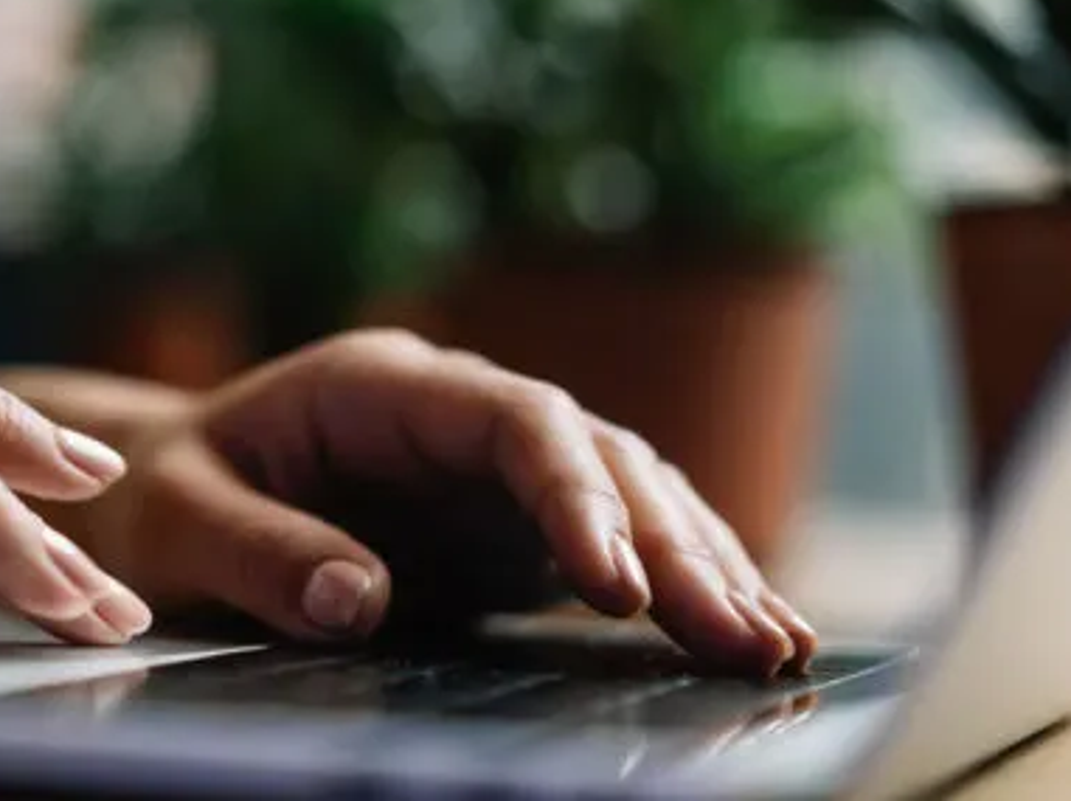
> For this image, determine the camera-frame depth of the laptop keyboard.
approximately 86.7 cm
